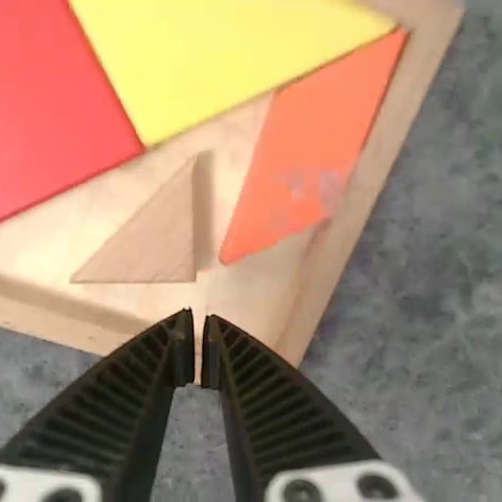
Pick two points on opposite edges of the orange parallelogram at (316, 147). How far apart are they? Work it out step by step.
Actual span ~ 2.7 cm
Opposite edges: (264, 127), (356, 163)
Apparent span = sqrt((356 - 264)**2 + (163 - 127)**2) = 99 px
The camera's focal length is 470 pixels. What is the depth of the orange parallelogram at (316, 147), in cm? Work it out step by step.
Depth = focal length * actual span / apparent span = 470 * 2.7 / 99 = 12.8 cm
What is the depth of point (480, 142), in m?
0.13
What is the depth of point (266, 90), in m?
0.12
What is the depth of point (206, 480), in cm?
16.4
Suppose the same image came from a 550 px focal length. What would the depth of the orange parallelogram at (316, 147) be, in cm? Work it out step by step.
Depth = focal length * actual span / apparent span = 550 * 2.7 / 99 = 15.0 cm
